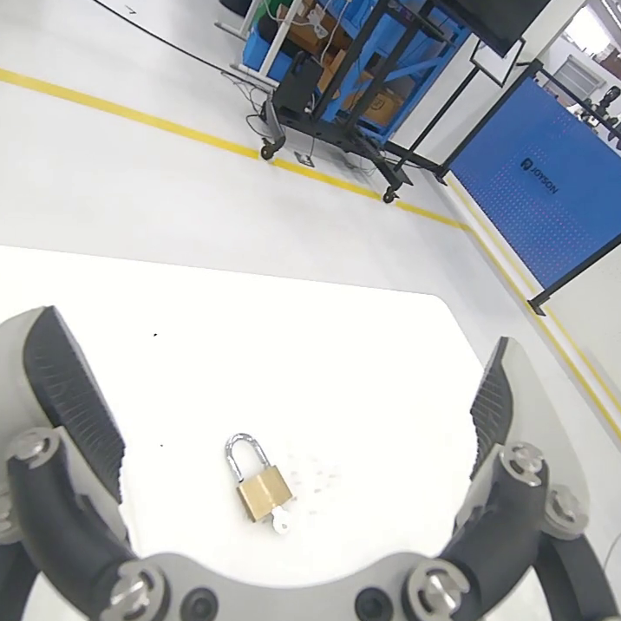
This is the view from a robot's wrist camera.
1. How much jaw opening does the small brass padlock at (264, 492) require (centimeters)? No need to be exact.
Roughly 4 cm.
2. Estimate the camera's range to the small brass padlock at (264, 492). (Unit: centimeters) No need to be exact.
Roughly 37 cm.
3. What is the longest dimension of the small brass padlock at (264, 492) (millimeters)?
Roughly 97 mm.
